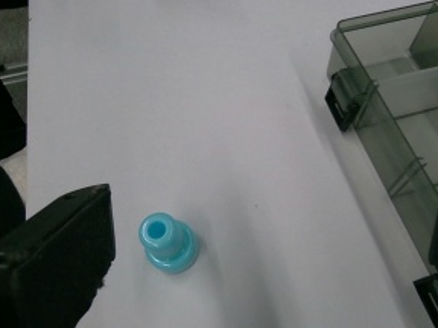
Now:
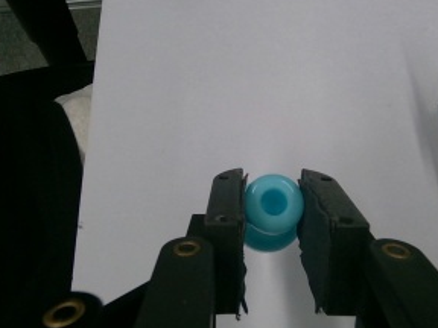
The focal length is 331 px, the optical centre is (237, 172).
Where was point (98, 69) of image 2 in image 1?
[29, 118]
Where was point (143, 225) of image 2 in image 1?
hidden
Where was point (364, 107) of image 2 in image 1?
[267, 111]
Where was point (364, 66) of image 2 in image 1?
[262, 79]
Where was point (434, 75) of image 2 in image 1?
[318, 76]
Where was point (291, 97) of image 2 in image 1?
[206, 114]
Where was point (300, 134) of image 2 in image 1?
[218, 142]
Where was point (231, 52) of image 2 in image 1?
[150, 85]
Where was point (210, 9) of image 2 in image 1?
[127, 54]
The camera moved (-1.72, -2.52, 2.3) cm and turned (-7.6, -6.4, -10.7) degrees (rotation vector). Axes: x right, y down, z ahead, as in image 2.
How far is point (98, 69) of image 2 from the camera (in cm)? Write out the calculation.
Same point in image 1: (29, 118)
Lens distortion: small
Without the rotation = (29, 118) rotated by (7.6, 6.4, 10.7) degrees = (88, 43)
Disparity in y = 43 - 69 = -26 px
Pixels from centre = 43 - 172 = -129 px
Depth = (focal length × move down - pixels from centre × move ahead) / disparity = (331 × (-2.52) - (-129) × 2.3) / (-26) = (-834.12 - (-296.7)) / (-26) = -537.42 / (-26) = 20.7 cm
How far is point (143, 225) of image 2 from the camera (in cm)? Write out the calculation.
Same point in image 1: hidden, so can't triangulate
Depth ≈ 17.1 cm
